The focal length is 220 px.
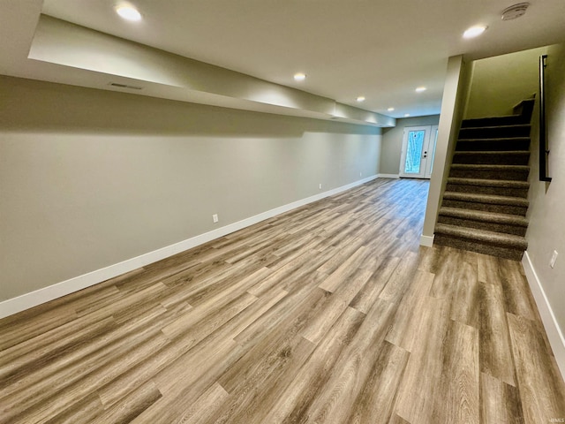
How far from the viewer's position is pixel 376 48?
228 centimetres

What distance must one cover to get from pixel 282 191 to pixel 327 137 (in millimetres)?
2204

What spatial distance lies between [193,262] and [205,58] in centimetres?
235

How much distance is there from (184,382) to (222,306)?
0.70m

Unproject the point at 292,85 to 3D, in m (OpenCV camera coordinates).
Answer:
(0.16, -2.02, 3.55)

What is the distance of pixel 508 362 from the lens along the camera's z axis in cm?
147

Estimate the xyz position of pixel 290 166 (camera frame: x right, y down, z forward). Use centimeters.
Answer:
(16, -97, 478)

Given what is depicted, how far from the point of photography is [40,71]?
171 cm

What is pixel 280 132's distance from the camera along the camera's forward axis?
173 inches

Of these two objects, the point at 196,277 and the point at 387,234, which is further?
the point at 387,234

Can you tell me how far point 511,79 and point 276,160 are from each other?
197 inches

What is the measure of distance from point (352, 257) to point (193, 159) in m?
2.51

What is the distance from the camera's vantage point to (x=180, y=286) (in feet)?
7.73

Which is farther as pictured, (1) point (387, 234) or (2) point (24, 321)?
(1) point (387, 234)

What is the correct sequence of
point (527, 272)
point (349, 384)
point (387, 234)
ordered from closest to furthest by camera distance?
point (349, 384) < point (527, 272) < point (387, 234)

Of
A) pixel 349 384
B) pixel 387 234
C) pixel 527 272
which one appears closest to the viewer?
pixel 349 384

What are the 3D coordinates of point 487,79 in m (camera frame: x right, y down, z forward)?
(4.34, -2.79, 4.71)

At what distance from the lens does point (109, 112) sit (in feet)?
7.45

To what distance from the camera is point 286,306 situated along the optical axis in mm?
2027

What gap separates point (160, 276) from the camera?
2.55 metres

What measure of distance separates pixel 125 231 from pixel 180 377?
5.99 feet

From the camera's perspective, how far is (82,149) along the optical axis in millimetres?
2166

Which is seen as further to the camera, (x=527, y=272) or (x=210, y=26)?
(x=527, y=272)
